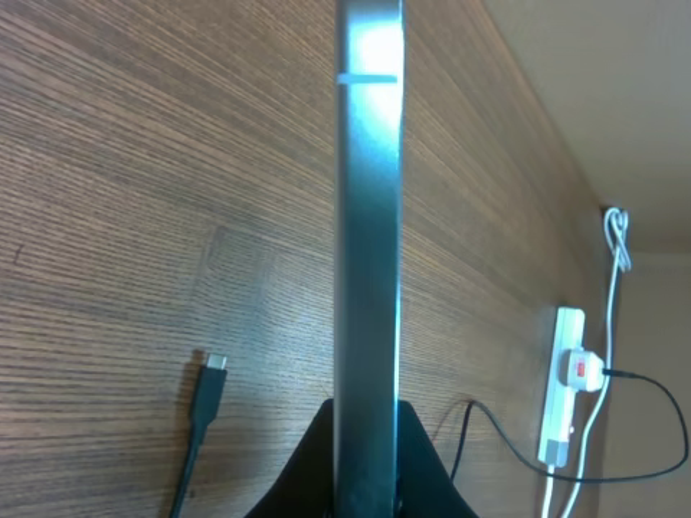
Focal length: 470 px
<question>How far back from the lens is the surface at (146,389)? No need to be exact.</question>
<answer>Somewhere near 20cm.</answer>
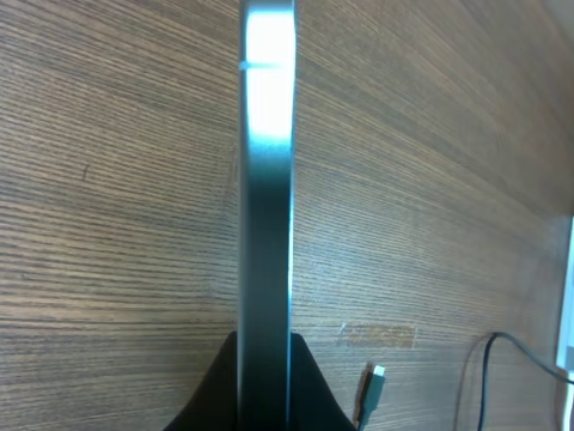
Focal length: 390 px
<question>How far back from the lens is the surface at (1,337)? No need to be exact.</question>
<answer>Somewhere near 14cm.</answer>
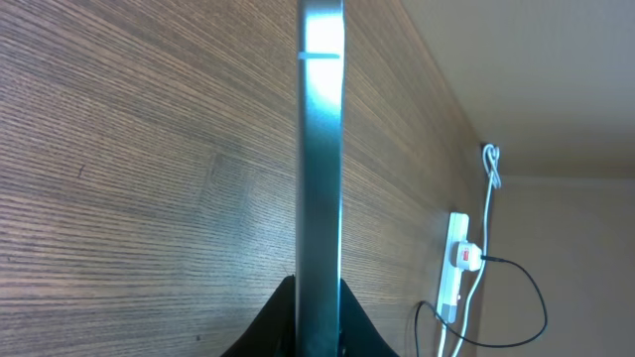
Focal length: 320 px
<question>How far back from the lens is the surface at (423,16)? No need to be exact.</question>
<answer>Somewhere near 44cm.</answer>
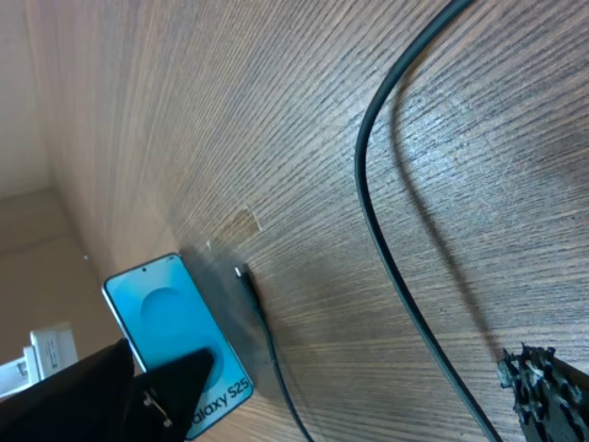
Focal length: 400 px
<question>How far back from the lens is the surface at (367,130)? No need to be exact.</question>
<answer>Somewhere near 14cm.</answer>
